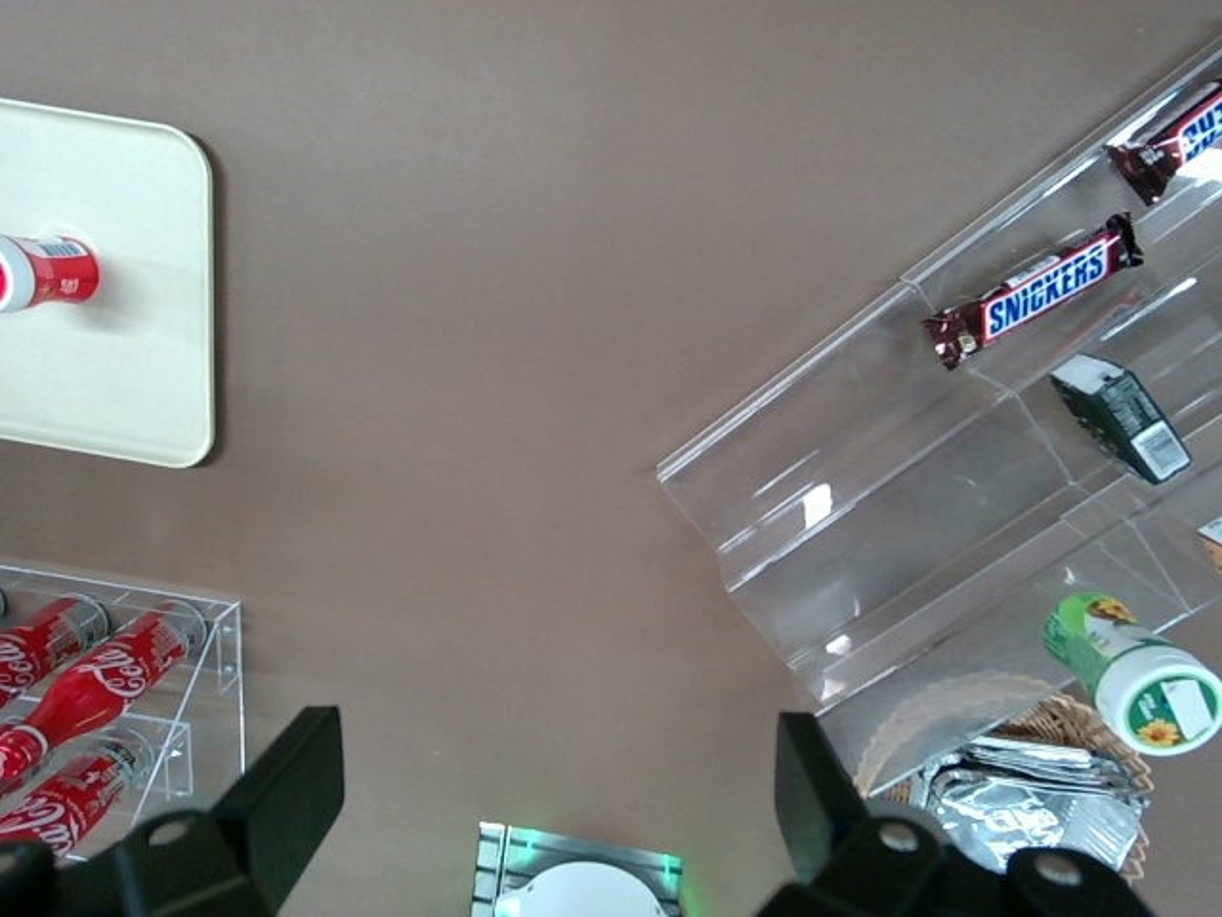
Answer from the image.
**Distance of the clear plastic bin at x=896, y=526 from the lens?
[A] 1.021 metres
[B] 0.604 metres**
[B]

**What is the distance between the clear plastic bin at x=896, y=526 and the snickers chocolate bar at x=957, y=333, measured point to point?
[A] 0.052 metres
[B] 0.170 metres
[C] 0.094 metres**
[B]

